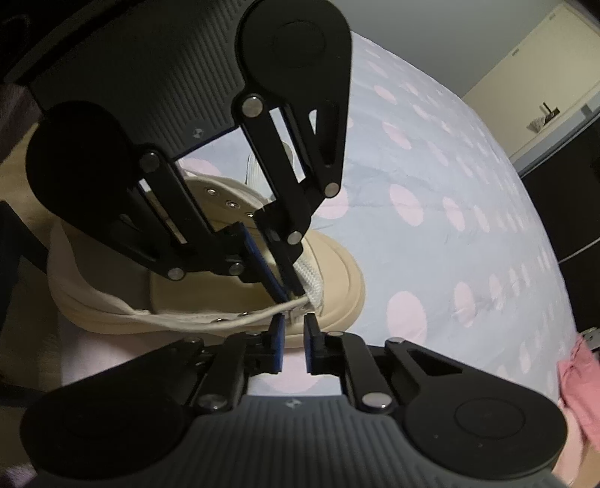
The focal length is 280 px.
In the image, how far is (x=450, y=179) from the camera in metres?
0.542

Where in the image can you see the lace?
(310,280)

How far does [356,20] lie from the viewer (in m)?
1.343

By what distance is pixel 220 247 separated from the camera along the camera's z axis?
0.495ft

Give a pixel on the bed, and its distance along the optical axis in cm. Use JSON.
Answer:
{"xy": [469, 188], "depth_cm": 58.5}

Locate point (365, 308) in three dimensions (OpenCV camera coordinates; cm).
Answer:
(7.3, 5.8, 28.9)

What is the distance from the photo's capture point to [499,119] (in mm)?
1780

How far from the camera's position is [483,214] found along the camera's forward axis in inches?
22.25

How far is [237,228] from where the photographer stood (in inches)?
6.07

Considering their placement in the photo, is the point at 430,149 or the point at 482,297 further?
the point at 430,149

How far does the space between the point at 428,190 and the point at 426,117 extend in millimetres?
359

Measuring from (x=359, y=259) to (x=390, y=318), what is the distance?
0.076 meters

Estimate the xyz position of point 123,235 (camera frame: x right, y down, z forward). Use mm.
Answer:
(-87, -9, 122)

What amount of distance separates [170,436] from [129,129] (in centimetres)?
10.3

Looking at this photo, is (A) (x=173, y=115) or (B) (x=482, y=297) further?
(B) (x=482, y=297)

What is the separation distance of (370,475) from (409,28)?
7.448ft

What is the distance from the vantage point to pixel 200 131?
0.103 metres

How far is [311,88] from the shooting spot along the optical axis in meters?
0.108

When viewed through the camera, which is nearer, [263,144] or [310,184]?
[263,144]
